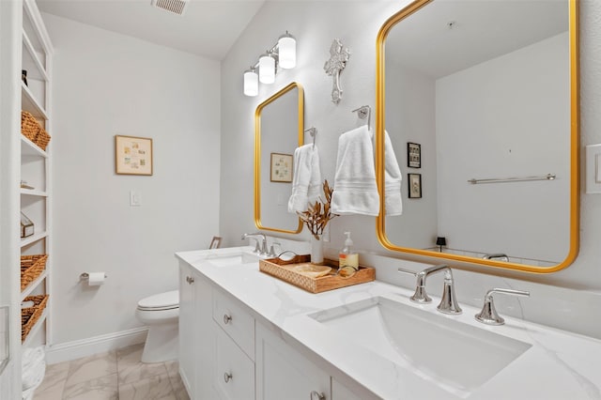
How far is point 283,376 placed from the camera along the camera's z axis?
2.48ft

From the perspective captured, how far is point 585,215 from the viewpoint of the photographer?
0.70 metres

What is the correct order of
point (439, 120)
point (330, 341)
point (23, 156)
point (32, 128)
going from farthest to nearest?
1. point (23, 156)
2. point (32, 128)
3. point (439, 120)
4. point (330, 341)

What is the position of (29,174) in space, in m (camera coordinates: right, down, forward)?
(-1.79, -0.17, 1.98)

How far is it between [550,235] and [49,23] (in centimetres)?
305

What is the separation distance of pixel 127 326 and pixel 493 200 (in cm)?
263

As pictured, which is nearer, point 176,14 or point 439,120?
point 439,120

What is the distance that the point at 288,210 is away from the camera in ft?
5.60

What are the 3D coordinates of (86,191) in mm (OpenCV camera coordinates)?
(-1590, -66, 2229)

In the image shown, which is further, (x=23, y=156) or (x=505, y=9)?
(x=23, y=156)

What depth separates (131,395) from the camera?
68.2 inches

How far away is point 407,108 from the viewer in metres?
1.13

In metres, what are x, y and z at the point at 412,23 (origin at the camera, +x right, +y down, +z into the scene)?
(0.41, -0.65, 1.10)

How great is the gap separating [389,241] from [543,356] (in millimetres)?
606

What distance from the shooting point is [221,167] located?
2.78 metres

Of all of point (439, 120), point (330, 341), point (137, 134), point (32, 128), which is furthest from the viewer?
point (137, 134)

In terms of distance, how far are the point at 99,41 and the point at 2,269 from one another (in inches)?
88.1

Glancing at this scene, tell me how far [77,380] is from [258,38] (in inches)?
101

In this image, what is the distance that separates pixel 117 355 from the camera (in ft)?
7.25

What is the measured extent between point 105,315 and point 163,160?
128 cm

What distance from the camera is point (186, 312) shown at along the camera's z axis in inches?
65.9

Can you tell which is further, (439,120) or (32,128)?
(32,128)

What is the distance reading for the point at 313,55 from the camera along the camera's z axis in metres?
1.57
